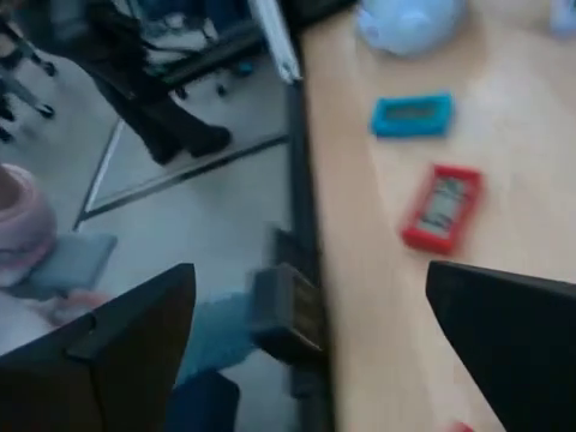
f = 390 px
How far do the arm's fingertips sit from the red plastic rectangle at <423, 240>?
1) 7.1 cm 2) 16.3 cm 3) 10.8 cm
2
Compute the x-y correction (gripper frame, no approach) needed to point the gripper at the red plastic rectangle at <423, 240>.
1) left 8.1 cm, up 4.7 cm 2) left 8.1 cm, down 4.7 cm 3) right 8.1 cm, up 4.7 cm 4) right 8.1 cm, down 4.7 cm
4
